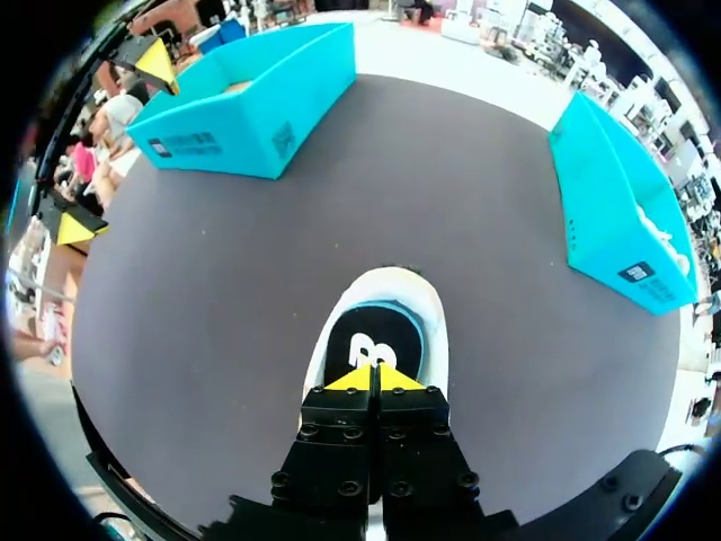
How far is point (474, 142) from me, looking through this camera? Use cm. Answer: Estimated at 30.3 cm.
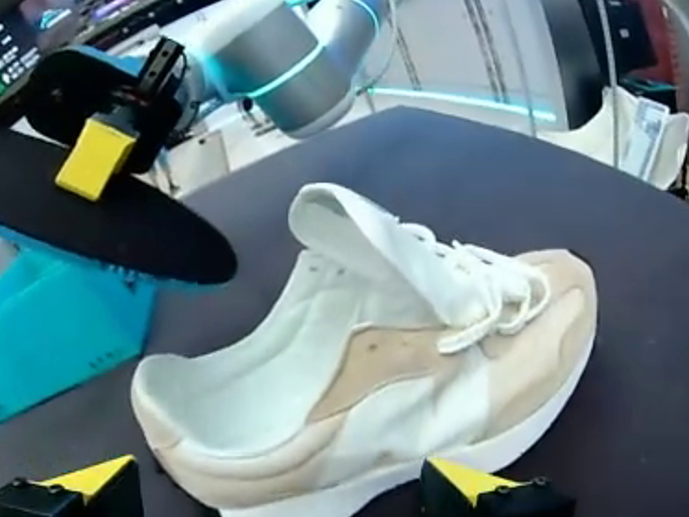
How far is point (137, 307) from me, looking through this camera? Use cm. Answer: Estimated at 43.1 cm.
